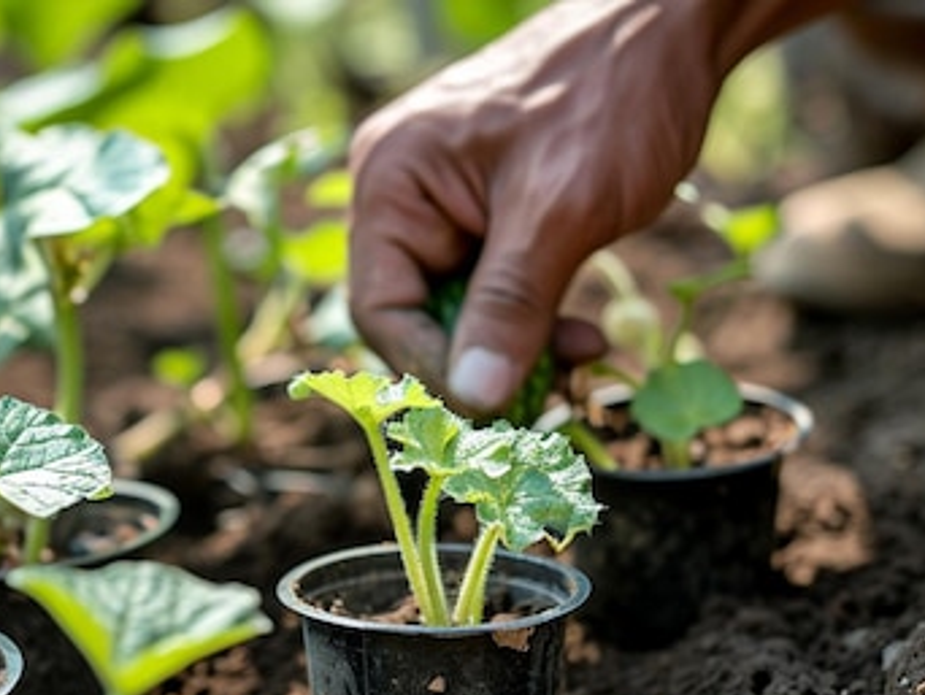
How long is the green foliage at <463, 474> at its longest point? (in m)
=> 0.085
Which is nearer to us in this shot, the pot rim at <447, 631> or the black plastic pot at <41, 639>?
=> pot rim
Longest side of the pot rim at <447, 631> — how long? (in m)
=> 0.092
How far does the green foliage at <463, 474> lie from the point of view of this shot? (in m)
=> 0.766
